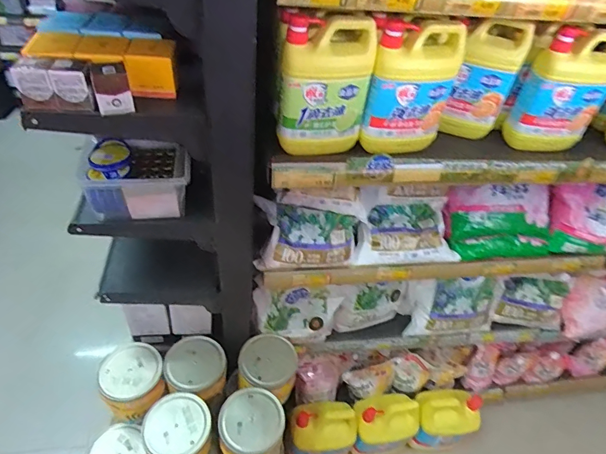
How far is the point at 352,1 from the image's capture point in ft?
1.76

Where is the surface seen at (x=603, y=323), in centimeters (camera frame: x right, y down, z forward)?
(90.0, 29.1, 124.0)

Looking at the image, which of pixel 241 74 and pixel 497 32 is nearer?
pixel 241 74

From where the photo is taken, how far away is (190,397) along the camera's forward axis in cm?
91.8

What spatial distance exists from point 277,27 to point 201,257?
46.9 centimetres

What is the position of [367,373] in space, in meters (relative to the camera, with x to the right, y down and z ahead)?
(0.203, 0.461, 1.304)

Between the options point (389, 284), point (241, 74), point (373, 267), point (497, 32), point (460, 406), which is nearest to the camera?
point (241, 74)

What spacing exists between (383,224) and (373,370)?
584 mm

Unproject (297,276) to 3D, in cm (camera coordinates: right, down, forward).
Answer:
(-1.4, 11.2, 93.9)

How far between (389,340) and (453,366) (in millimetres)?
330

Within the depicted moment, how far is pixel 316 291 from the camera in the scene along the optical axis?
1040mm

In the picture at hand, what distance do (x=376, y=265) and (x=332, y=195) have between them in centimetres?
19.4

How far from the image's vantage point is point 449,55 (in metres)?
0.66

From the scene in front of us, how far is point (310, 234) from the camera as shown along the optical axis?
883 millimetres

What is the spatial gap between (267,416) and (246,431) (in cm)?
5.3

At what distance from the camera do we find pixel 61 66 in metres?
0.58

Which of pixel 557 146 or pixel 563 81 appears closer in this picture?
pixel 563 81

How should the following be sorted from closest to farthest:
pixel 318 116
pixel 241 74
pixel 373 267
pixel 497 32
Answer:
pixel 241 74 < pixel 318 116 < pixel 497 32 < pixel 373 267

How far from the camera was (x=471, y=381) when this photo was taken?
55.78 inches

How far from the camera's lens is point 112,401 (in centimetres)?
92.0

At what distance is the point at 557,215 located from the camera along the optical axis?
991 millimetres

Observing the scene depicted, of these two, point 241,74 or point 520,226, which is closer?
point 241,74

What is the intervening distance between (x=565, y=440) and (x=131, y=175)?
2.29 metres
